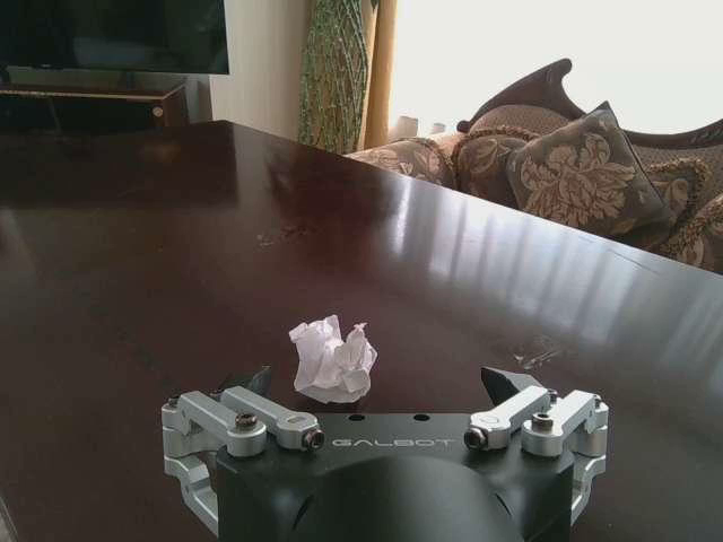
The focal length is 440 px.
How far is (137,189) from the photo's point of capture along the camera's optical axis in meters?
0.445

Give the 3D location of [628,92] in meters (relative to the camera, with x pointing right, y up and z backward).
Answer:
(1.131, 0.763, -1.823)

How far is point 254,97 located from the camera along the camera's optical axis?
2.571m

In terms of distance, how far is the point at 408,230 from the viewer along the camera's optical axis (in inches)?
15.78

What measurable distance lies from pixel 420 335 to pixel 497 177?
48.15 inches

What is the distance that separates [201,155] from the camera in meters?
0.557

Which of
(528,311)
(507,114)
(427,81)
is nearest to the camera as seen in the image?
(528,311)

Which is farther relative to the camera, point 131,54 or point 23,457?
point 131,54

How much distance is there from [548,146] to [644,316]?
1.091 metres

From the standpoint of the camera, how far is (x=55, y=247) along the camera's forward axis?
331 mm

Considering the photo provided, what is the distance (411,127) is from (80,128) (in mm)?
1714

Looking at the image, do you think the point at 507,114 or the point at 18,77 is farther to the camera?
the point at 18,77

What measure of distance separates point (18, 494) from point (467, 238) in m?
0.341

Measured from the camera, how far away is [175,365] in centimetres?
23.1

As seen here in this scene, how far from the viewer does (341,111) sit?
197.4 centimetres

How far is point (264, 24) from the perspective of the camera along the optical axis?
2.430m

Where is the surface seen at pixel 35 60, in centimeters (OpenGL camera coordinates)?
(-141.7, 94.6, -192.8)

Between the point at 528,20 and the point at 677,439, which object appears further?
the point at 528,20

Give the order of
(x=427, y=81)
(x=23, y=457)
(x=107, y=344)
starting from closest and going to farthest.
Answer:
(x=23, y=457) → (x=107, y=344) → (x=427, y=81)

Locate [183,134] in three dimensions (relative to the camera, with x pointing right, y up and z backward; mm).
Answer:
(-253, 204, -641)

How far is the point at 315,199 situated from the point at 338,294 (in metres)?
0.180

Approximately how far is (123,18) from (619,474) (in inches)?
94.17

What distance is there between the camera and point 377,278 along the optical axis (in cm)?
32.4
